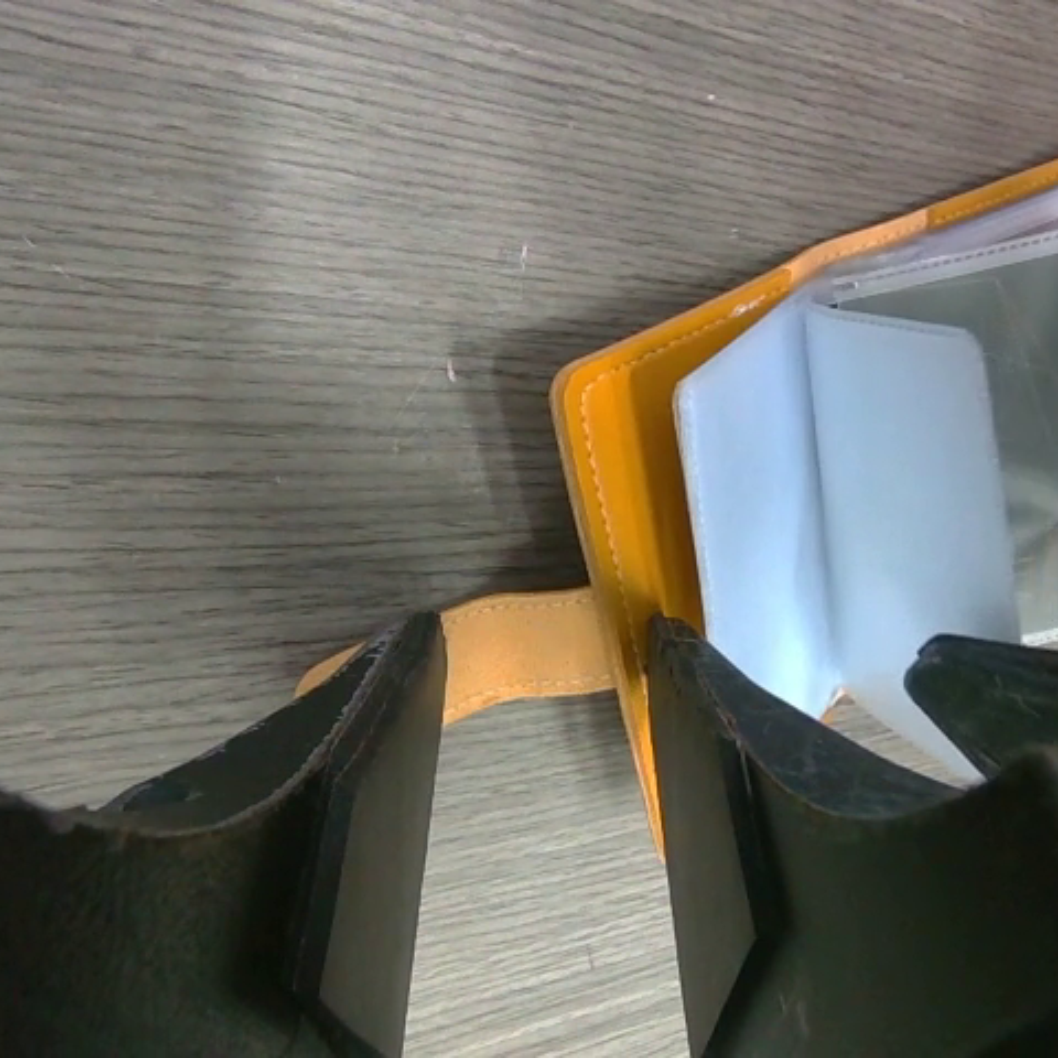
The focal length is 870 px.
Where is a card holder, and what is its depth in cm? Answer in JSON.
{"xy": [836, 439], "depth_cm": 16.2}
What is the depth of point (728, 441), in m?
0.143
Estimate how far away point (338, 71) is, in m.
0.123
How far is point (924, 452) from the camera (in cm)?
14.5
